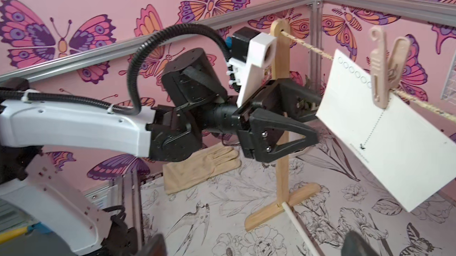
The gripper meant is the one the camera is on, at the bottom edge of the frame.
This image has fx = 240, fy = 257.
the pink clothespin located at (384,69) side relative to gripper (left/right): Right
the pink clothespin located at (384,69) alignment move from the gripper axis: 10 centimetres right and 3 centimetres up
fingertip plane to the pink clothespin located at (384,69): 12 centimetres
